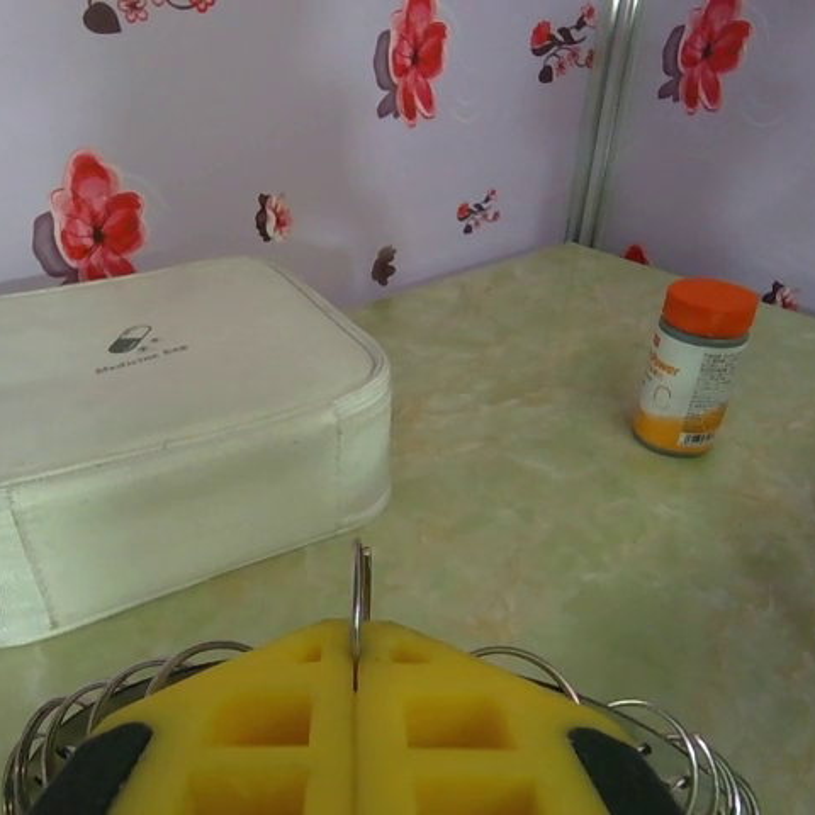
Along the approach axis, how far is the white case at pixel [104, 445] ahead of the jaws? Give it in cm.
18.9 cm from the fingertips.
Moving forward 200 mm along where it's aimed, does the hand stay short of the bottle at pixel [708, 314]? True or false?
True
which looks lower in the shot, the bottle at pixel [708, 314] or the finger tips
In the shot, the finger tips appear lower than the bottle at pixel [708, 314].
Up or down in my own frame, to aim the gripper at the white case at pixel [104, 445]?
Move the gripper down.
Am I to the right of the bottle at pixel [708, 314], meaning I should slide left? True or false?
False
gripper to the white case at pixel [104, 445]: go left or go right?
Looks like left.
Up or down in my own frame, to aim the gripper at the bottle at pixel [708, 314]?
It's down.
